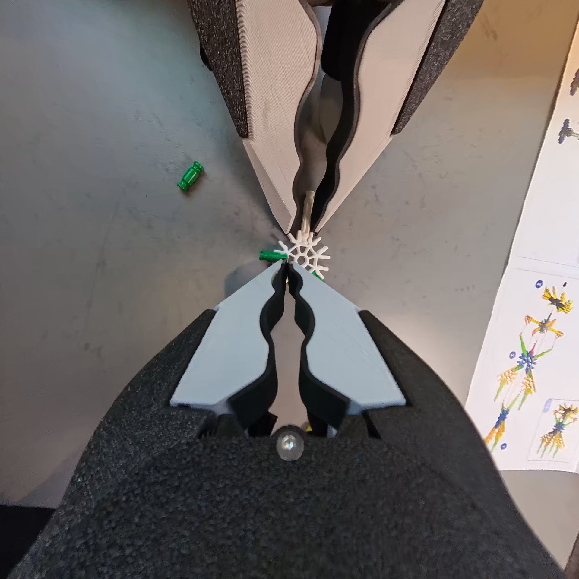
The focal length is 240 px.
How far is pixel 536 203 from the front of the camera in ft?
0.60

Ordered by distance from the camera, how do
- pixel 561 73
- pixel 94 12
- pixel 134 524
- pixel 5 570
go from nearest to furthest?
pixel 134 524
pixel 94 12
pixel 5 570
pixel 561 73

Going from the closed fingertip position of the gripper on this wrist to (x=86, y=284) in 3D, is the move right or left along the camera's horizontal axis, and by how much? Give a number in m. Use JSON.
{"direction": "left", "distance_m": 0.122}

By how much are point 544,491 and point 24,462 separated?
1.459ft

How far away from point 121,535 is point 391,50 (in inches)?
5.69

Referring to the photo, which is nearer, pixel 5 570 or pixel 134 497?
pixel 134 497

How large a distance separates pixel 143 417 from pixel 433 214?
0.646 feet

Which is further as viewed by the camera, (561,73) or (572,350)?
(572,350)

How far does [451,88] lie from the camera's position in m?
0.16

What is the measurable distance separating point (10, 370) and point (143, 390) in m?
0.15

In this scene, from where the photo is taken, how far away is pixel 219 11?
0.07 meters

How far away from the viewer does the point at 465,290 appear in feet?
0.61

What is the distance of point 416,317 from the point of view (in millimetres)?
185

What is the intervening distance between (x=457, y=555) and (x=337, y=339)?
5.2cm

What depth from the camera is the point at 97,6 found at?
4.83 inches

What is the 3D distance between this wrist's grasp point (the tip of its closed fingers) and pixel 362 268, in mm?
55

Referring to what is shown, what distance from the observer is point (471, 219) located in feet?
0.58

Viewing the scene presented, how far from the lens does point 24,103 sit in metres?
0.12

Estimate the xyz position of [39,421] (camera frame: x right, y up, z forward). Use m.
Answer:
(-0.159, -0.084, 0.155)

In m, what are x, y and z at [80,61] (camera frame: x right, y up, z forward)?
(-0.108, 0.118, 0.126)

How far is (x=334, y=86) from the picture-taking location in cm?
12.5

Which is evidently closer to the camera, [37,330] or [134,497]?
[134,497]

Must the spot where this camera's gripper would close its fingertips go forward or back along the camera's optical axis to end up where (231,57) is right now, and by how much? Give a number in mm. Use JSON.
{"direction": "back", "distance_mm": 76}

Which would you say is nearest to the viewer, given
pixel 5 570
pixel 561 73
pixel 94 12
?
pixel 94 12

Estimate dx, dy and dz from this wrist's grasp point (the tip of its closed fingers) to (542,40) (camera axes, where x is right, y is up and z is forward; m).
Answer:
(0.168, 0.151, 0.009)

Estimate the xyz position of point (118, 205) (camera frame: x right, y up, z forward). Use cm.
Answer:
(-9.9, 4.9, 14.0)

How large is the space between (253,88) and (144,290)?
0.409 ft
